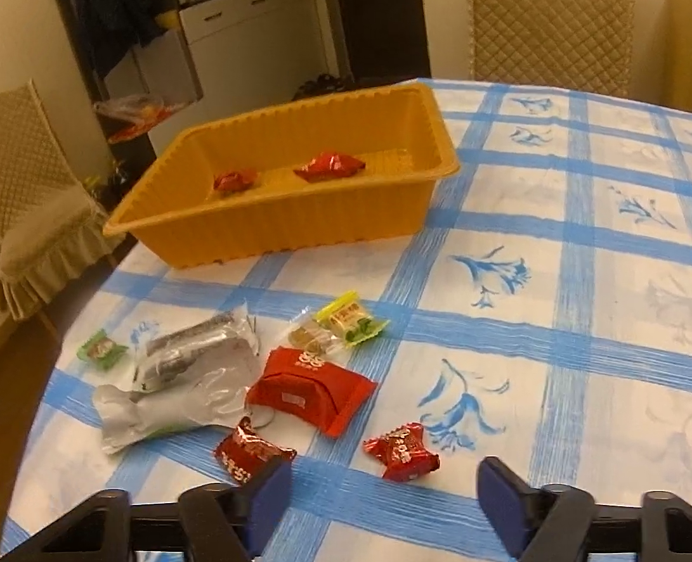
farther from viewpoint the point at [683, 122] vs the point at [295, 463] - the point at [683, 122]
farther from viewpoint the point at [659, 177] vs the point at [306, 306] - the point at [659, 177]
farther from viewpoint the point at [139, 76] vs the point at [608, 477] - the point at [139, 76]
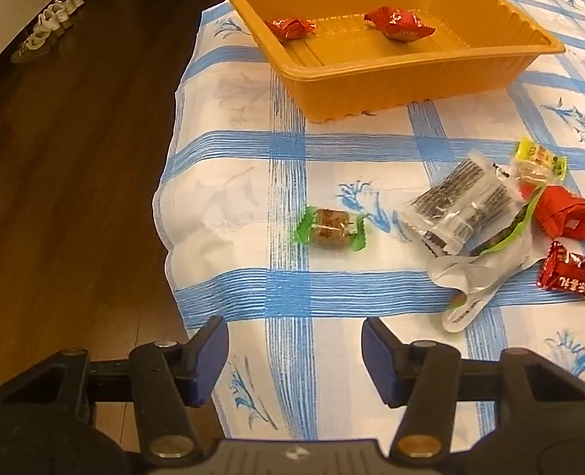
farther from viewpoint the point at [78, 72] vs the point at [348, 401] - the point at [78, 72]
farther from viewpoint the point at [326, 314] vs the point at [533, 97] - the point at [533, 97]
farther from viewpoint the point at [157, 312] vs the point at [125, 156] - the point at [125, 156]
